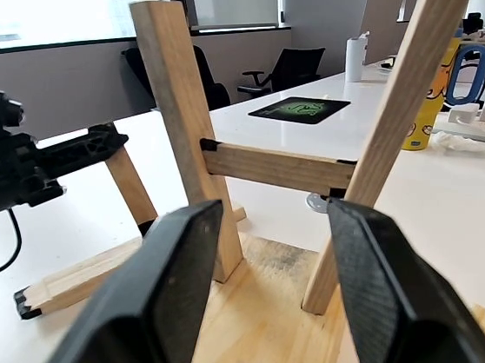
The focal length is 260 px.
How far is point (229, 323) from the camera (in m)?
0.200
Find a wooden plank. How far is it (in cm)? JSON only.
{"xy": [160, 23], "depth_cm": 16.7}
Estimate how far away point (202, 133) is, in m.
0.205
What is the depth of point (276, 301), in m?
0.214
